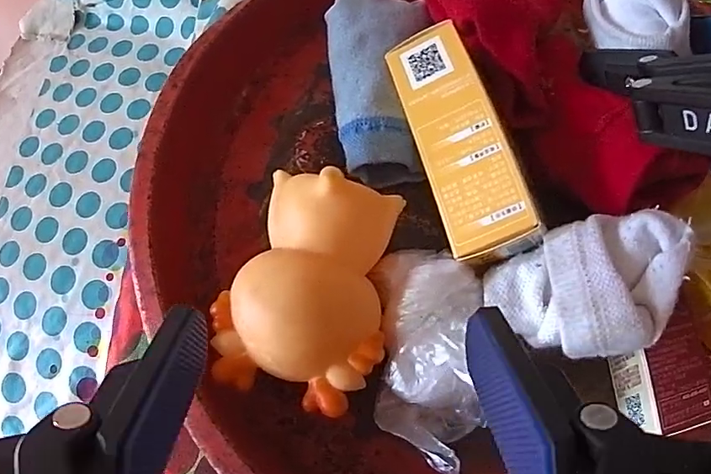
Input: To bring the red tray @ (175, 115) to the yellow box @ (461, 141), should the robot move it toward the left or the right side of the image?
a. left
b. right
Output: b
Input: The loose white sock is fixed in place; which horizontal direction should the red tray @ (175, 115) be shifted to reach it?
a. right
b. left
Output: a
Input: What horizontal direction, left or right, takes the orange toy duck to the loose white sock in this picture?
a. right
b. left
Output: a
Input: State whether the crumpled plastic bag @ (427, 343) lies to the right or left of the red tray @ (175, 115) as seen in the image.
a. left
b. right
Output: b
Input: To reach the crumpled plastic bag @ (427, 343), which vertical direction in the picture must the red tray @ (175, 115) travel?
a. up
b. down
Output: b
